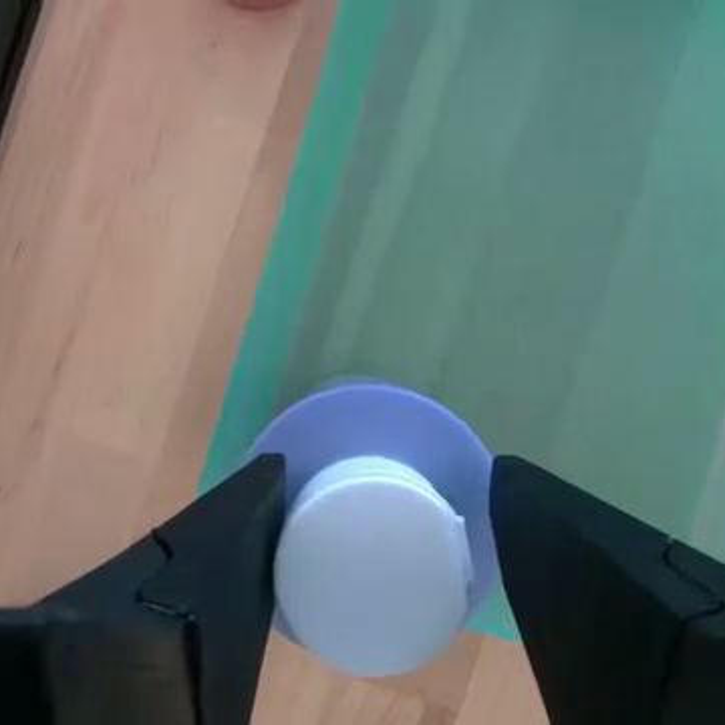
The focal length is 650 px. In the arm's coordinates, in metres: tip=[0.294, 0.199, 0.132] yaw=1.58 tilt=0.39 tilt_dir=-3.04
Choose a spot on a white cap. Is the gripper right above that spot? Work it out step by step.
White cap: pixel (371, 554)
Where the gripper would land: (386, 482)
Gap right in the picture ≈ -0.003 m
Gap up in the picture ≈ -0.007 m
Picture right, in the arm's axes = (cos(yaw), sin(yaw)) = (cos(1.58), sin(1.58)) = (-0.009, 1.000)
Picture up, in the arm's axes = (-sin(yaw), cos(yaw)) = (-1.000, -0.009)
Move = gap right * picture right + gap up * picture up = -0.003 * (-0.009, 1.000) + (-0.007) * (-1.000, -0.009) = (0.007, -0.003) m
Target = tip + move = (0.294, 0.199) + (0.007, -0.003) = (0.301, 0.196) m
Distance to move = sqrt(0.007^2 + (-0.003)^2) = 0.008 m
Lined up (within 0.02 m)? 0.008 < 0.02, so yes
